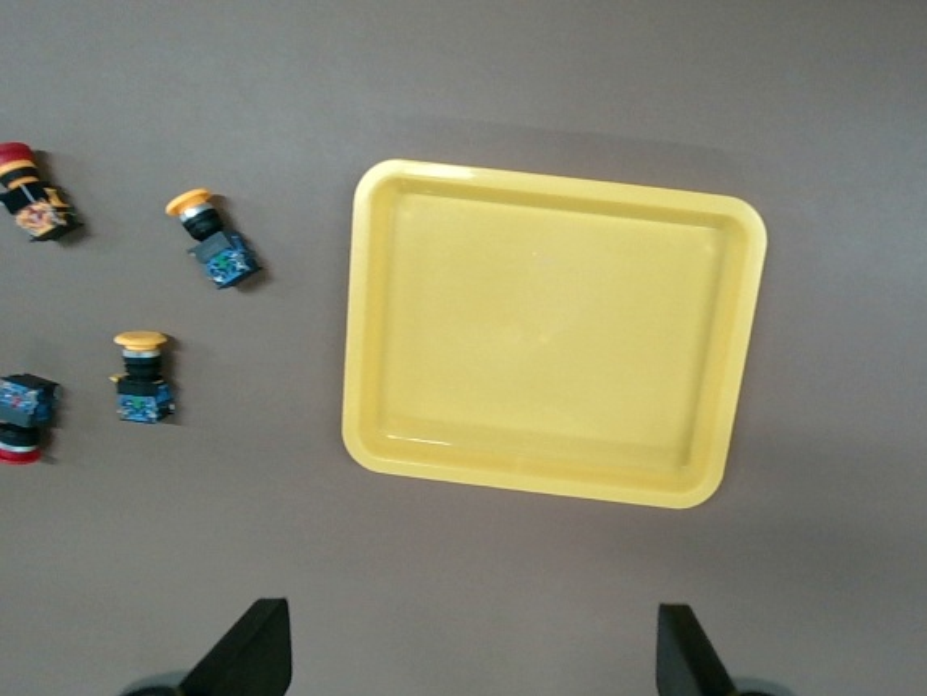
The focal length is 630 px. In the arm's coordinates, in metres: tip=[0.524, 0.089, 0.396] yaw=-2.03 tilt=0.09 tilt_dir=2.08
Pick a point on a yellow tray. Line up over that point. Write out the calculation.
Yellow tray: pixel (550, 331)
Spot straight below the gripper: (527, 373)
Offset right in the image ≈ 0.022 m
Offset up in the image ≈ 0.037 m
Image right, in the arm's axes = (cos(yaw), sin(yaw)) = (cos(-2.03), sin(-2.03)) = (-0.443, -0.896)
Image up, in the arm's axes = (-sin(yaw), cos(yaw)) = (0.896, -0.443)
Move = offset right × image right + offset up × image up = 0.022 × (-0.443, -0.896) + 0.037 × (0.896, -0.443) = (0.023, -0.036) m
Goal = tip + move = (0.524, 0.089) + (0.023, -0.036) = (0.547, 0.053) m
Length of the move = √(0.023² + (-0.036)²) = 0.043 m
Lined up before the move (within 0.02 m)? 0.043 ≥ 0.02, so no
